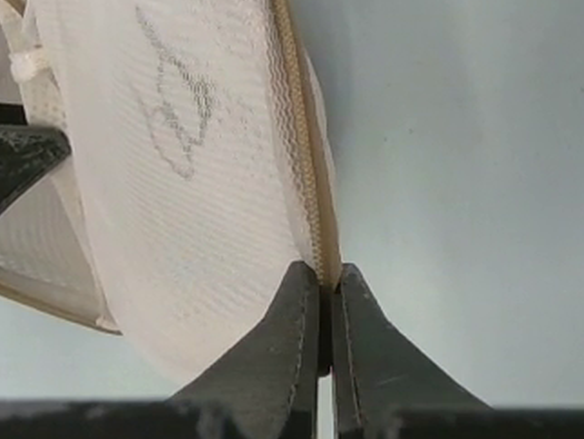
(1) Compute the depth of pixel (374, 399) in camera coordinates. (Unit: mm)
Solution: 78
(2) i need the depth for pixel (8, 256)
(Unit: mm)
Solution: 334
(3) Find the real distance, not the image one, between pixel (398, 66) and pixel (479, 73). (Unit: mm)
Solution: 41
(4) depth of pixel (301, 144)
(Unit: mm)
Solution: 141
(5) How far into the scene is pixel (439, 213), counting from the camera? (Unit: mm)
Solution: 321
(6) Say the depth of pixel (309, 20). (Unit: mm)
Solution: 360
